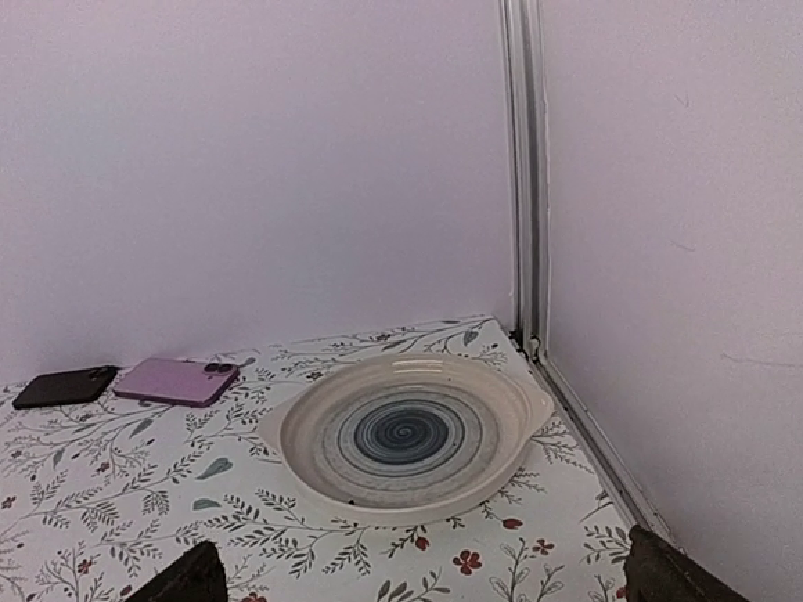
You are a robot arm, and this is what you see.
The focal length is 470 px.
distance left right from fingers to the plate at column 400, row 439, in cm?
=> Left by 1.4 centimetres
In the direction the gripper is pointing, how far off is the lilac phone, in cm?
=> Approx. 32.2 centimetres
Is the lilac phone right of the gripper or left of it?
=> Left
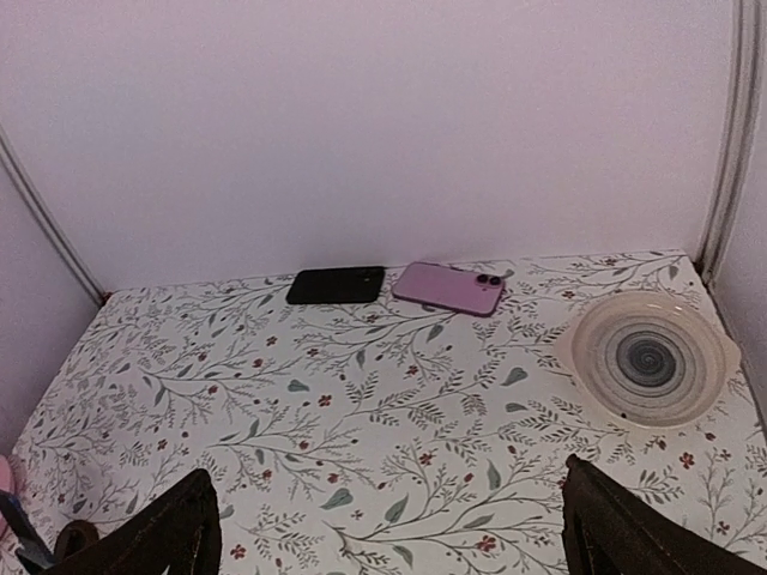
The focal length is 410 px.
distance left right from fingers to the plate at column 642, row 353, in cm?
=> Right by 28.3 centimetres
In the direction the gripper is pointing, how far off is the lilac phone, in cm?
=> Approx. 40.7 centimetres
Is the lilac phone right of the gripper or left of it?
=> Right
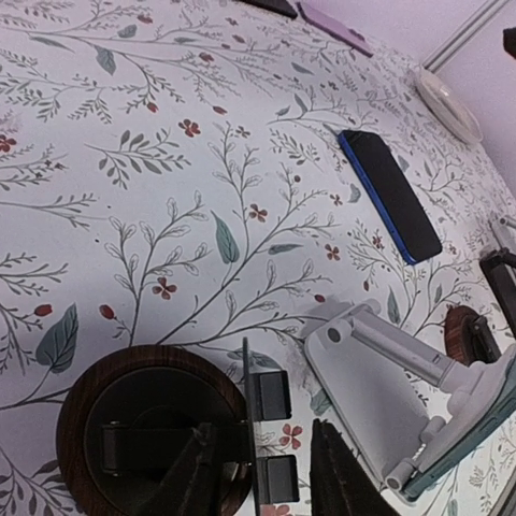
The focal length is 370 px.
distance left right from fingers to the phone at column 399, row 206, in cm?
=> Right by 12.4 centimetres
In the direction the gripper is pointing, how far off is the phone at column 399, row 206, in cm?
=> Approx. 25.2 centimetres
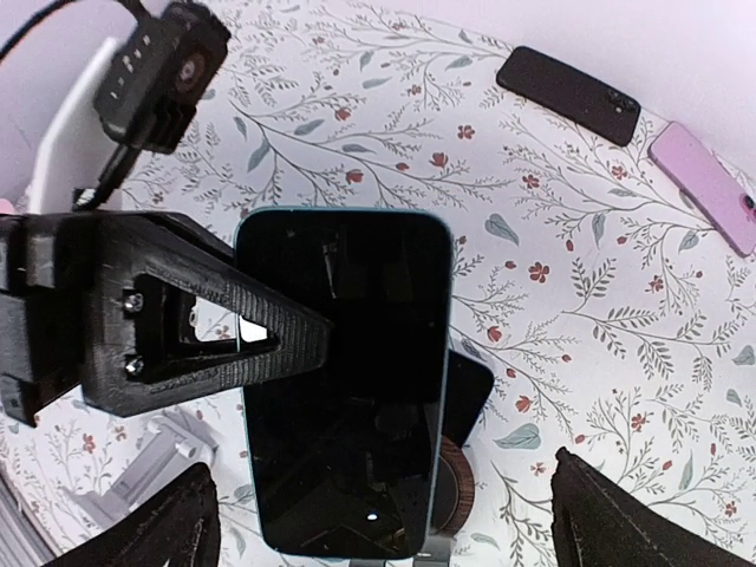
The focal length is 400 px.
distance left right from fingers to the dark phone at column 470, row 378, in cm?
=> Right by 6.2 centimetres
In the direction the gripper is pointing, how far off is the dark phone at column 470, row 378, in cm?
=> Approx. 14.9 centimetres
